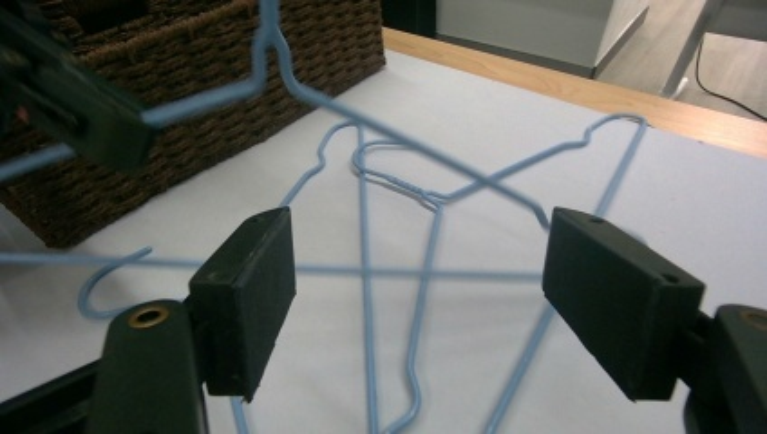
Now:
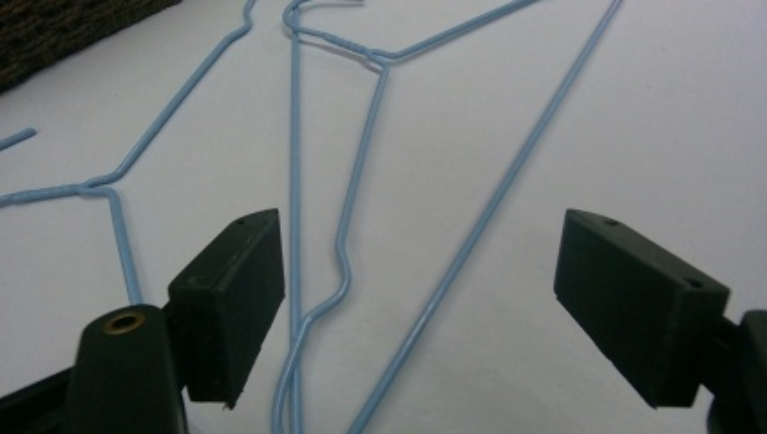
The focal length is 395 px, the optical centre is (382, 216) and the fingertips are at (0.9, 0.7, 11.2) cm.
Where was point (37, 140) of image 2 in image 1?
[151, 256]
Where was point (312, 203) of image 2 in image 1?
[383, 327]
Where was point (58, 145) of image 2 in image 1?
[168, 261]
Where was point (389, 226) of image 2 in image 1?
[450, 352]
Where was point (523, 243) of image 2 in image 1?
[566, 373]
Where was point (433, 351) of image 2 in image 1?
out of view
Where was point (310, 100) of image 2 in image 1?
[376, 232]
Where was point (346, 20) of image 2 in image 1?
[403, 164]
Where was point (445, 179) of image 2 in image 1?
[495, 310]
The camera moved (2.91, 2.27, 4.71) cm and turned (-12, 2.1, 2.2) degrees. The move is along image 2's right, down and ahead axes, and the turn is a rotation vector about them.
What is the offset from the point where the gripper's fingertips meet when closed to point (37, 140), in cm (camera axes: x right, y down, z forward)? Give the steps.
Same point in image 1: (151, 256)
Lens distortion: small
Without the rotation = (151, 256) rotated by (12, -2.1, -2.2) degrees = (132, 182)
Shift in x = 132 - 37 = 95 px
Pixels from centre = 132 - 382 = -250 px
Depth = (focal length * move right - pixels from centre * move ahead) / shift = (395 * 2.91 - (-250) * 4.71) / 95 = (1149.45 - (-1177.5)) / 95 = 2326.95 / 95 = 24.5 cm
Right of the camera: about -21.7 cm
Down from the camera: about -4.8 cm
Offset = (right, down, depth) - fingertips = (-21.7, -4.8, 24.5) - (0.9, 0.7, 11.2) = (-22.6, -5.5, 13.3) cm
Between the fingers? no
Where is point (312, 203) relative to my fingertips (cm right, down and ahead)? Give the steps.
Same point in image 1: (383, 327)
Lens distortion: small
Without the rotation = (383, 327) rotated by (12, -2.1, -2.2) degrees = (371, 242)
Shift in x = 371 - 312 = 59 px
Pixels from centre = 371 - 382 = -11 px
Depth = (focal length * move right - pixels from centre * move ahead) / shift = (395 * 2.91 - (-11) * 4.71) / 59 = (1149.45 - (-51.81)) / 59 = 1201.26 / 59 = 20.4 cm
Right of the camera = (x - centre x) * depth / focal length = (312 - 382) * 20.4 / 395 = -3.6 cm
Down from the camera = (y - centre y) * depth / focal length = (203 - 216) * 20.4 / 395 = -0.7 cm
Offset = (right, down, depth) - fingertips = (-3.6, -0.7, 20.4) - (0.9, 0.7, 11.2) = (-4.5, -1.4, 9.2) cm
Between the fingers? no
